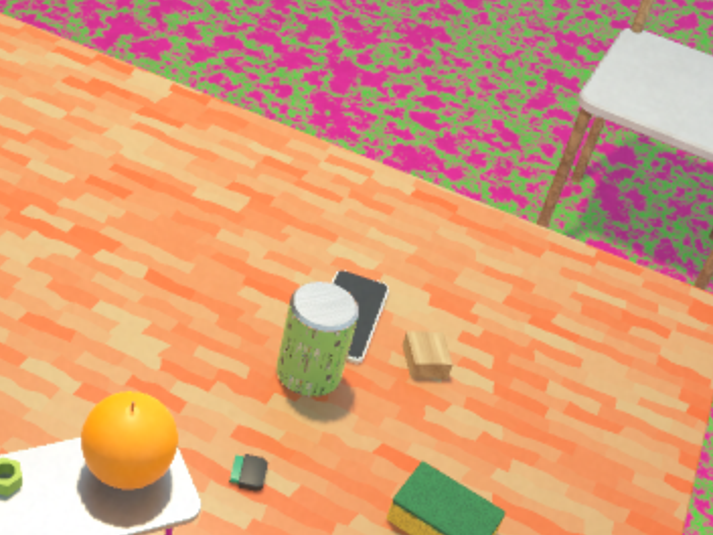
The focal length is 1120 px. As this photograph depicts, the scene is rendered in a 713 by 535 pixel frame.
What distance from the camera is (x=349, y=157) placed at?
158.0cm

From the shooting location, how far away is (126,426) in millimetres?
865

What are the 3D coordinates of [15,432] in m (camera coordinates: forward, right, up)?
(1.117, -0.346, -0.168)

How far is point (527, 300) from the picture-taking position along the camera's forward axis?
56.00 inches

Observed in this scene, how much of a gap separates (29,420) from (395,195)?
2.014ft

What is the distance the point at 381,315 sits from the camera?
4.434 feet

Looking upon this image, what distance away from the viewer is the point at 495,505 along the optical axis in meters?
1.13

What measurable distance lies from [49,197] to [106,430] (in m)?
0.60

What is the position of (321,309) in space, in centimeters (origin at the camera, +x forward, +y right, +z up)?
(117.8, -3.8, -4.4)

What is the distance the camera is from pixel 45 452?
0.92 m

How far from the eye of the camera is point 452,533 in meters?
1.09

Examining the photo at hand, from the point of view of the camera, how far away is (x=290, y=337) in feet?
3.90

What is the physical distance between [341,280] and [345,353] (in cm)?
18.1

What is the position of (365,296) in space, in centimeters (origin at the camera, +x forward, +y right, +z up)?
(135.8, 1.0, -3.6)

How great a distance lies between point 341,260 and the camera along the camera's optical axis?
1412mm

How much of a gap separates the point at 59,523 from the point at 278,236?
618 millimetres
